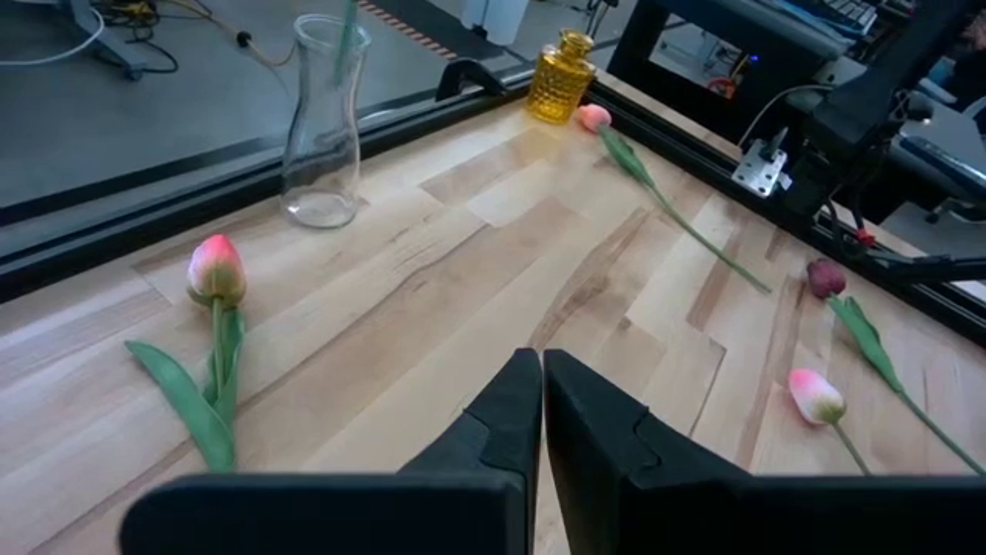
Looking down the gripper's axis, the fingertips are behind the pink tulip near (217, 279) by 17.9 cm.
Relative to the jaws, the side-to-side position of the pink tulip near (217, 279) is 17.6 cm to the left.
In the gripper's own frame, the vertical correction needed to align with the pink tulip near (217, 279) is 4.4 cm down.
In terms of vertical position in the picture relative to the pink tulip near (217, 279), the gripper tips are further down.
